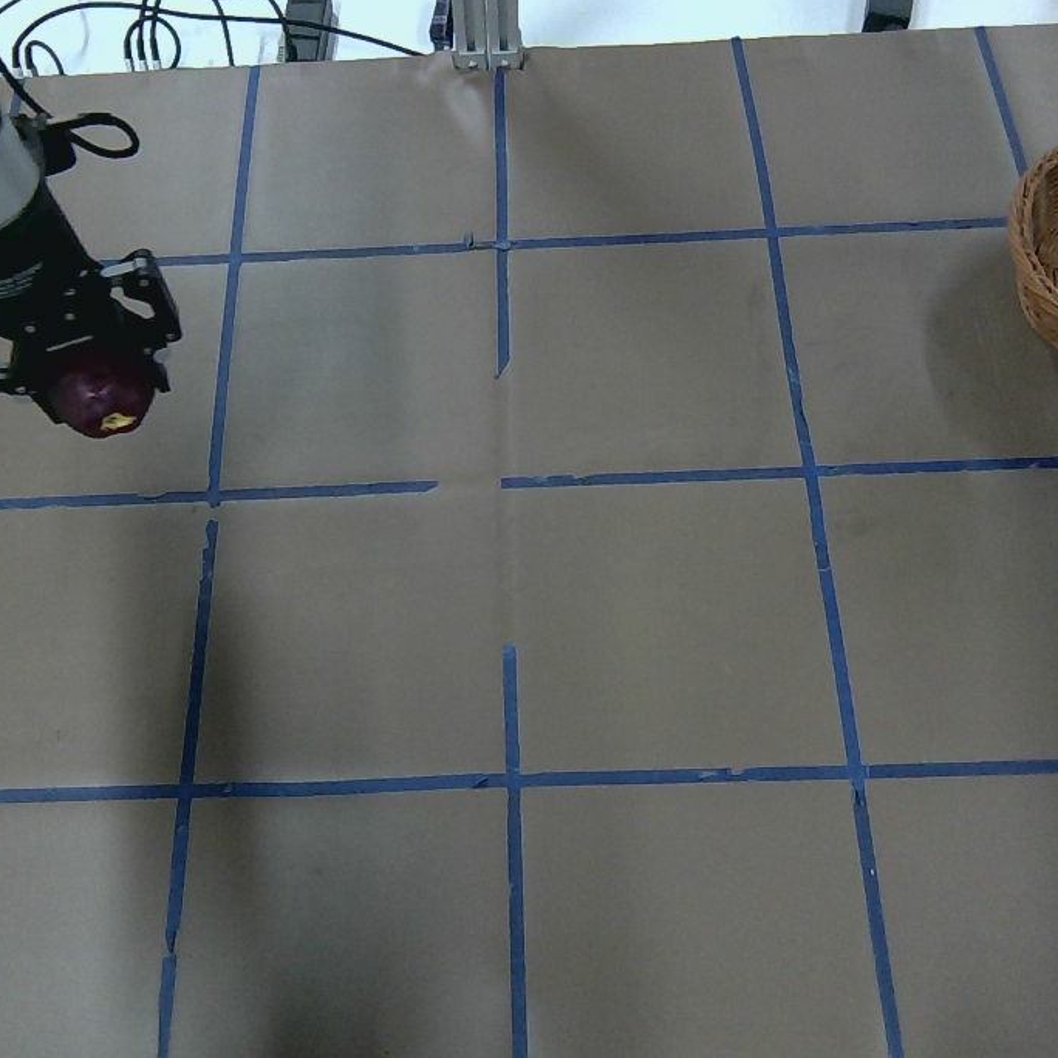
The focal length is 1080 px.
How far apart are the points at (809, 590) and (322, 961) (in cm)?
44.8
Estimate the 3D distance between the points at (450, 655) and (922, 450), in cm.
41.4
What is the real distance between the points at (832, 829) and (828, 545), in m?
0.216
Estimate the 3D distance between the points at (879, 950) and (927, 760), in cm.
13.6
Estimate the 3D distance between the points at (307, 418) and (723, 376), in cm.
35.5
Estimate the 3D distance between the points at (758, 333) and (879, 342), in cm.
10.0
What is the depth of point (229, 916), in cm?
75.6
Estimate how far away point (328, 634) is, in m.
0.838
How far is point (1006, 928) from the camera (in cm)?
72.7
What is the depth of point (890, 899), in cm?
74.0
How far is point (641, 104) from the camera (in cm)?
104.1
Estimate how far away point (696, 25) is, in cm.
117.6
